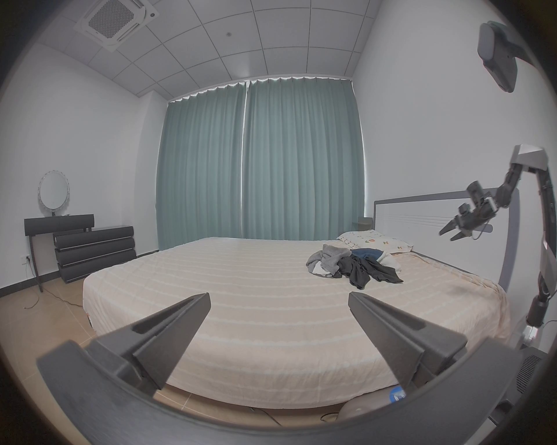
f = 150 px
Please report the distance between the lens and the surface at 260,218.
1: 2.02 m 2: 4.11 m 3: 8.36 m
=> 1
Please report the distance between the lens and the surface at 385,116.
1: 0.12 m 2: 0.54 m 3: 0.26 m 4: 1.14 m
=> 4
Please report the distance between the lens and the surface at 327,311.
1: 0.66 m 2: 0.43 m 3: 0.28 m 4: 1.01 m
=> 2
Please report the distance between the lens and the surface at 226,160.
1: 3.69 m 2: 12.54 m 3: 6.80 m 4: 2.00 m
=> 4
